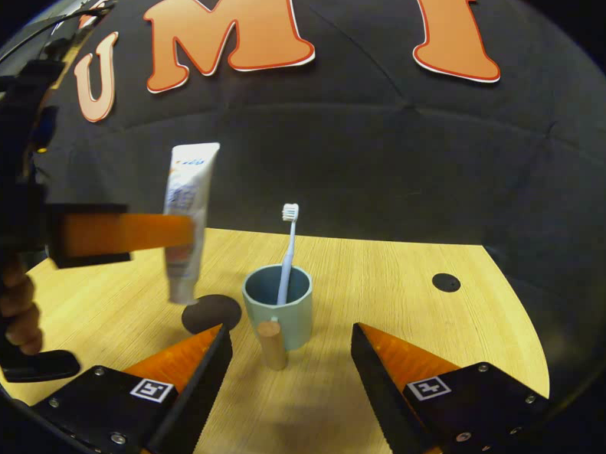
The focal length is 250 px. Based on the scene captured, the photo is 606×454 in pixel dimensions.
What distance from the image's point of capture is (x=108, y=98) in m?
0.394

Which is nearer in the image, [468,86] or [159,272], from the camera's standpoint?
[468,86]

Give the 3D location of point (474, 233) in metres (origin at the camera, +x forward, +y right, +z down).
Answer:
(0.429, 0.365, 0.015)

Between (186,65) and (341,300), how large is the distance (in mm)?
549

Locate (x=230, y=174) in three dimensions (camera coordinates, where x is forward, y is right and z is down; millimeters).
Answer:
(481, -149, -122)

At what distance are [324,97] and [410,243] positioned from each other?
1.187 feet

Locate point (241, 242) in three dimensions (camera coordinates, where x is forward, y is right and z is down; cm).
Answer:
(53.5, -13.6, 3.9)

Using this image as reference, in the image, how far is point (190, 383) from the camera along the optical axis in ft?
0.248

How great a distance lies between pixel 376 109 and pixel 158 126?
446 millimetres

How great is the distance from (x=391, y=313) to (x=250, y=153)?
0.391 meters

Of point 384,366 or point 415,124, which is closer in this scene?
point 384,366

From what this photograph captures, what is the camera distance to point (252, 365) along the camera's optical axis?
0.787 feet

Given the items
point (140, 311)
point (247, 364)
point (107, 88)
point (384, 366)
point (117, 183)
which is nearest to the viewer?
point (384, 366)

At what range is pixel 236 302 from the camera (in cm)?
35.0

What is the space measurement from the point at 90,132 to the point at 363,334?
2.745 ft

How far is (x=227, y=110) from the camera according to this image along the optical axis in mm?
389

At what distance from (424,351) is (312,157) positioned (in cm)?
38.6

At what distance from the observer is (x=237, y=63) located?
325 millimetres

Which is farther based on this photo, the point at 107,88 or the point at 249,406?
the point at 107,88

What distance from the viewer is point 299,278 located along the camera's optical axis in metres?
0.273

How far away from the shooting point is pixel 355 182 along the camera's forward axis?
0.432m

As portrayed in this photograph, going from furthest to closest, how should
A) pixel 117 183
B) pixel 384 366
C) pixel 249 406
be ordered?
pixel 117 183
pixel 249 406
pixel 384 366

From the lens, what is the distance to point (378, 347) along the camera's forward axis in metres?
0.112
